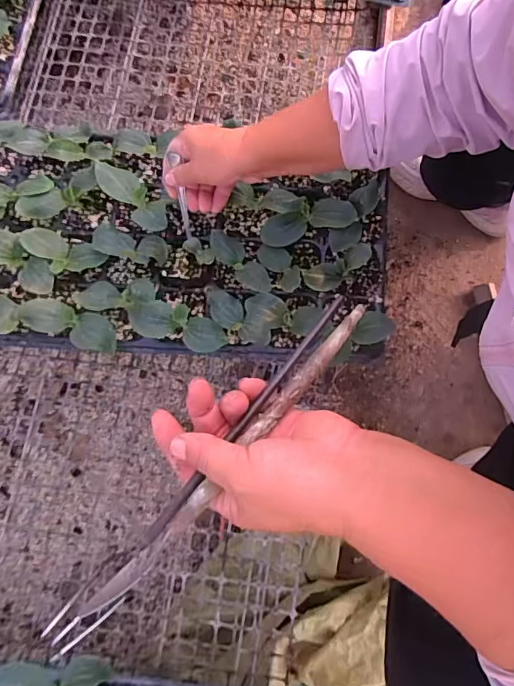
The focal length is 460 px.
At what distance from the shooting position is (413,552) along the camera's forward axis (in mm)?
230

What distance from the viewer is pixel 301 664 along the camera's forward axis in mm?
569

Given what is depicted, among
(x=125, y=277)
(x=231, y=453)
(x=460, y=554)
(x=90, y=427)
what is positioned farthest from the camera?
(x=90, y=427)

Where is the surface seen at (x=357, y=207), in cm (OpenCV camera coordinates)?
(10.9, -14.6, 45.0)

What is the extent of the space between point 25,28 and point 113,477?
658 mm

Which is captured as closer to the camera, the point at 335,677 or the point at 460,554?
the point at 460,554

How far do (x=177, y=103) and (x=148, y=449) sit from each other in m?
0.610

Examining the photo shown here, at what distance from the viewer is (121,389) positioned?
821 mm

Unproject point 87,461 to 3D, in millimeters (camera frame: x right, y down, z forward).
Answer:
(-242, 165, 823)

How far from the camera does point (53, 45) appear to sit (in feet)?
3.174

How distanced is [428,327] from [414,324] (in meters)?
0.023

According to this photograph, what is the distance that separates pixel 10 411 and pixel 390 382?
2.012ft

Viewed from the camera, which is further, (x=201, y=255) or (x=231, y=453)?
(x=201, y=255)

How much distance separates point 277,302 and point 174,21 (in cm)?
71.3

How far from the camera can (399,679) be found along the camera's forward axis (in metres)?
0.309

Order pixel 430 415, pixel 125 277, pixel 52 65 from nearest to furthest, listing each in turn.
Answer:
pixel 125 277
pixel 430 415
pixel 52 65

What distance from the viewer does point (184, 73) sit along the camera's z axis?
0.848m

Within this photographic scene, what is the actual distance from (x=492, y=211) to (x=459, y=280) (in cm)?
12.1

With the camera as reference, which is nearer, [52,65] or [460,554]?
[460,554]

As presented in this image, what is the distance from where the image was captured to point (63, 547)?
31.91 inches

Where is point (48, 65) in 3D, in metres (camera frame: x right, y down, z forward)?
(-0.400, -0.567, 0.935)

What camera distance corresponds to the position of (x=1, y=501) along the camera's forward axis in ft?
2.775

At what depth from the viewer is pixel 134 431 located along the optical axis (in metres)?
0.804
